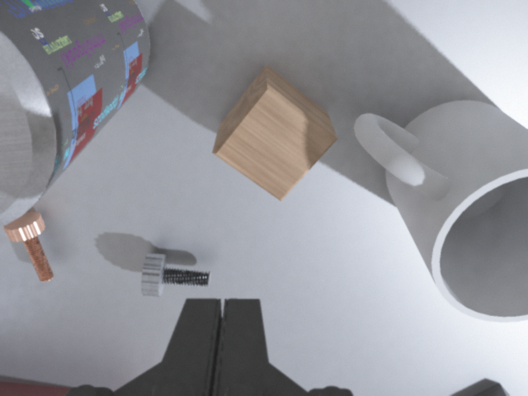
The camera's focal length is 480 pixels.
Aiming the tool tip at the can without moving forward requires 0.04 m left and 0.05 m up.
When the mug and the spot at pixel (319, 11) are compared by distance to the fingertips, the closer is the mug.
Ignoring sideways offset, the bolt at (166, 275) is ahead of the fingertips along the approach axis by 0.13 m.
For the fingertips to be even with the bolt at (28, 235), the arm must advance 0.13 m.
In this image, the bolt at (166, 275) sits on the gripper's left.
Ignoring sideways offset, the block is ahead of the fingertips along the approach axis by 0.11 m.
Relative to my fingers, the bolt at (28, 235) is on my left.
